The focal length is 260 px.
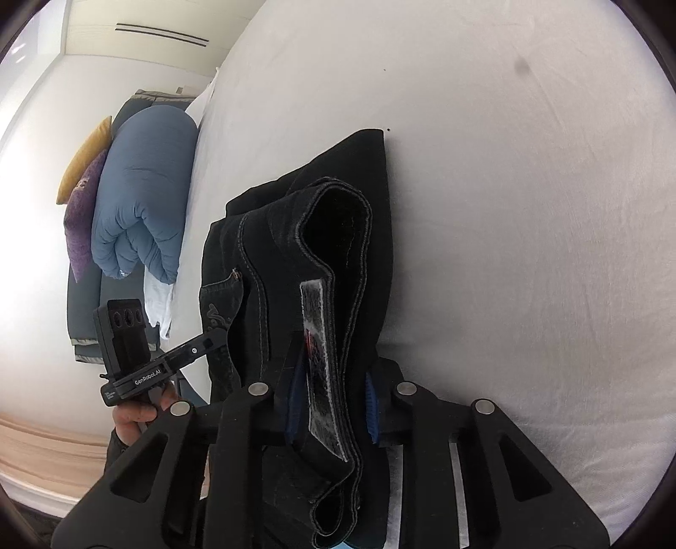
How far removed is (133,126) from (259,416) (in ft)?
3.398

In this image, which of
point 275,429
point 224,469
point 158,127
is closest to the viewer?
point 224,469

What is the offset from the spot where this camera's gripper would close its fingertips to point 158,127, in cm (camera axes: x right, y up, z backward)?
(-61.6, 56.3, -53.9)

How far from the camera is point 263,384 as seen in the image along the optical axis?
8.4 cm

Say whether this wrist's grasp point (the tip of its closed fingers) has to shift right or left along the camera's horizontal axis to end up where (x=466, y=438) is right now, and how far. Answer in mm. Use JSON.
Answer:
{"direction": "right", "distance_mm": 44}

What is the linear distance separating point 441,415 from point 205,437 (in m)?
0.076

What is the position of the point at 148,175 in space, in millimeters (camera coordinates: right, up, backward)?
(-550, 301, -606)

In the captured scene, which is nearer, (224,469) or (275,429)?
(224,469)

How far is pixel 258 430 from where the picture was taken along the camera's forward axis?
2.68 inches

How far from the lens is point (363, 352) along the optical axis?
4.17 inches

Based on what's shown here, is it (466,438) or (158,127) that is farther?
(158,127)

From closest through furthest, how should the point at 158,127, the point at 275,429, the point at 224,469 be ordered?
the point at 224,469 → the point at 275,429 → the point at 158,127

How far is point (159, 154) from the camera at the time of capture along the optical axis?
65.2cm

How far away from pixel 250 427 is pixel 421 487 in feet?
0.162

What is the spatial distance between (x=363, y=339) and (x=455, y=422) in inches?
2.02

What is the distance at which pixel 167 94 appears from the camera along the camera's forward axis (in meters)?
1.587

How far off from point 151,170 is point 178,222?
20.1cm

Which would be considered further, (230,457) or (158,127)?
(158,127)

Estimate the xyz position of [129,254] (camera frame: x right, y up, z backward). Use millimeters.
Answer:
(-698, 72, -706)

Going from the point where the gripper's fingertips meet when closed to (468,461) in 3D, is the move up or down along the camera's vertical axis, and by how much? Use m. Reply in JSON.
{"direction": "down", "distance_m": 0.023}

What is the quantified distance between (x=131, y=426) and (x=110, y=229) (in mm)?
654

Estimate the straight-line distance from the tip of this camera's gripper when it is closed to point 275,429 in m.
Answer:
0.064

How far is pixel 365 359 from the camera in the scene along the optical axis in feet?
0.346

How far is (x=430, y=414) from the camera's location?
6.7 centimetres

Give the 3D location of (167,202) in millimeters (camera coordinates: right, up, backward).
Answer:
(-490, 217, -651)

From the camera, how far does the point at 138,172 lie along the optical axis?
58.2cm

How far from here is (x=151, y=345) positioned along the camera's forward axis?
113.8cm
